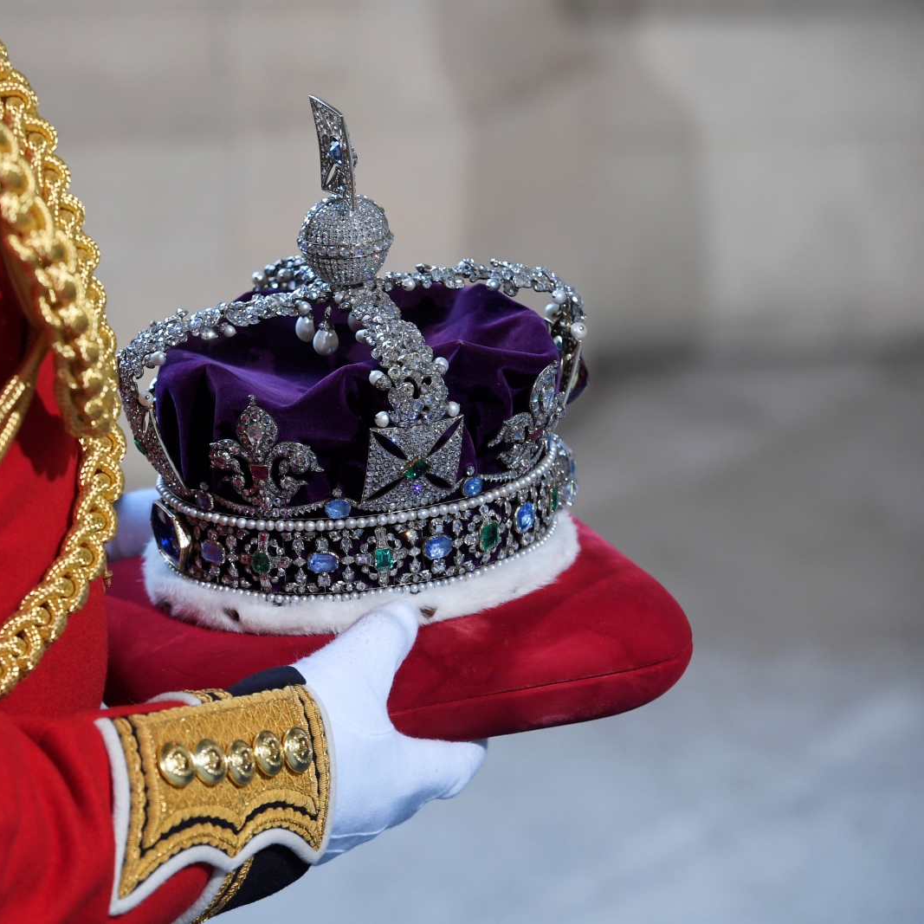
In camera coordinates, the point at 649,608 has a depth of 104.3 centimeters.
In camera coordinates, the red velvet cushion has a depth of 100.0 centimeters.
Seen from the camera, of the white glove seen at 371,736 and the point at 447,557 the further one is the point at 447,557.
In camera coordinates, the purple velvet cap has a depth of 100.4 centimeters.
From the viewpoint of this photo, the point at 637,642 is 102.8 centimeters away.
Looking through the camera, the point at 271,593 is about 104.2 centimeters away.
